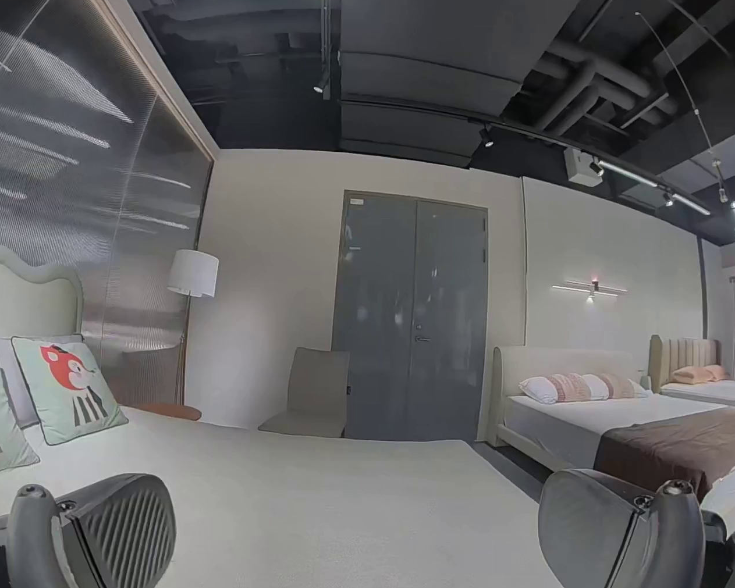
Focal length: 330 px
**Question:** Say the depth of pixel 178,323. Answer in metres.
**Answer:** Maybe 2.59 m.

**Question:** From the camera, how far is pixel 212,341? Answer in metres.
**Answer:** Depth: 2.74 m.

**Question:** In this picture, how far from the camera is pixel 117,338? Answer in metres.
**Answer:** It's 1.74 m away.

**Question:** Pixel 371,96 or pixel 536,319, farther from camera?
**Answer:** Looks like pixel 536,319.

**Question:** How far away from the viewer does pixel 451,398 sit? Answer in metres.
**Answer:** Close to 2.93 m.

